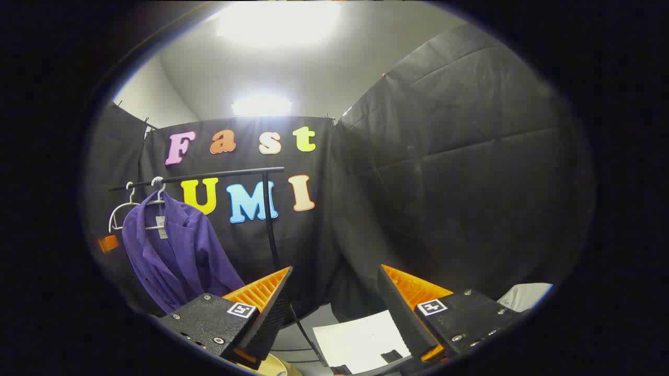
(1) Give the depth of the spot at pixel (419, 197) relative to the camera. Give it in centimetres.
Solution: Close to 59.9 centimetres.
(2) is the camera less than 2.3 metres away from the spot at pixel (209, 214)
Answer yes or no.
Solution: yes
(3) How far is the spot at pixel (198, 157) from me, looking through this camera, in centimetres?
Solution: I'd estimate 98.2 centimetres.
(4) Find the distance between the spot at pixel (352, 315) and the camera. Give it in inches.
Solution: 37.6 inches.
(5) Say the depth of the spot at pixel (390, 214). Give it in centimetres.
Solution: 78.4 centimetres, roughly.
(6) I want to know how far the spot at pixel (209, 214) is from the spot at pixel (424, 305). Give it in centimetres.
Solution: My estimate is 131.1 centimetres.
